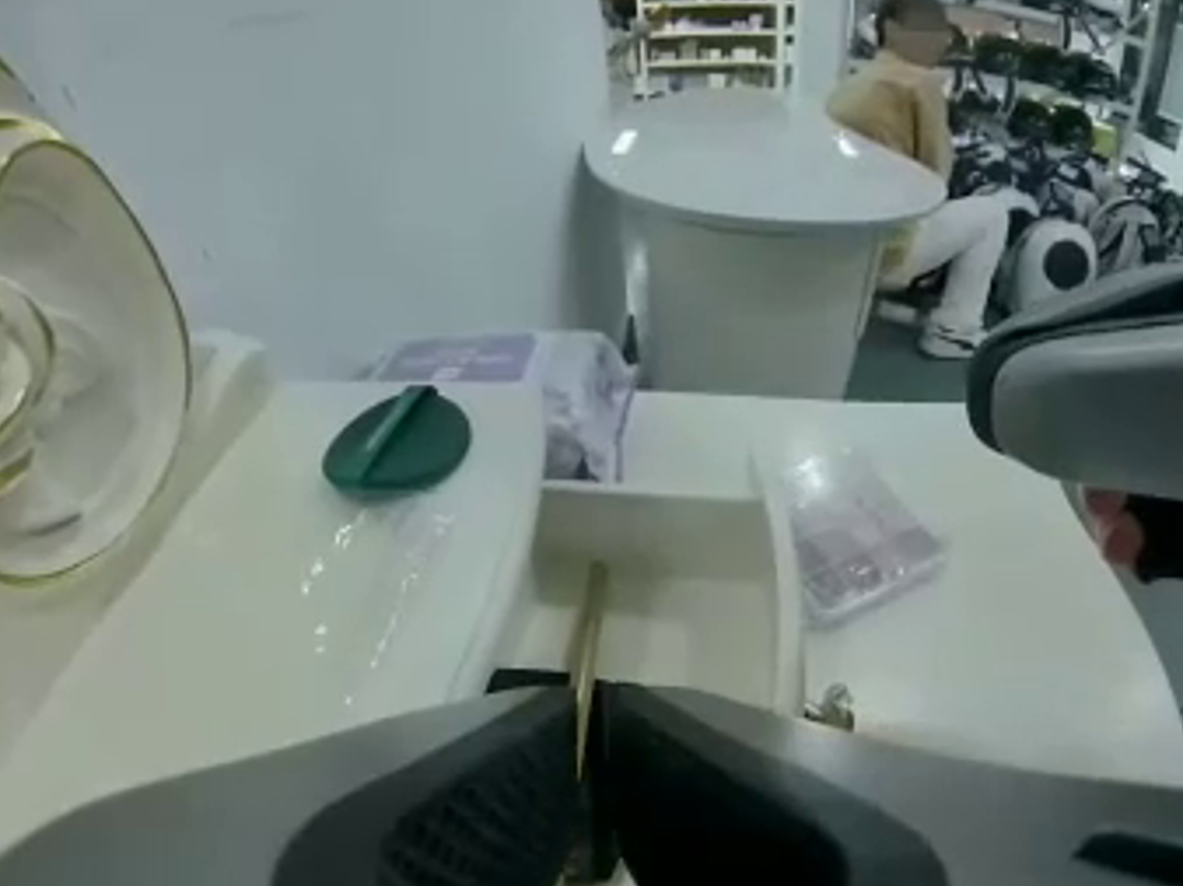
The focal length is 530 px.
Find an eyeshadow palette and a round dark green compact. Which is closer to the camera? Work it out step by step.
Eyeshadow palette: pixel (862, 534), depth ≈ 24.6 cm
Round dark green compact: pixel (400, 446), depth ≈ 17.9 cm
Compare the depths: 17.9 < 24.6
Answer: round dark green compact
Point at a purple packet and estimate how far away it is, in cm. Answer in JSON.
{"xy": [582, 404], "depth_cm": 26.0}
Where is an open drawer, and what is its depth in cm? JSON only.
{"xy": [673, 548], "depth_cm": 21.7}
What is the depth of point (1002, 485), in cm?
26.2
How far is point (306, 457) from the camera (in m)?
0.193
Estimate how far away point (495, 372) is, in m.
0.268
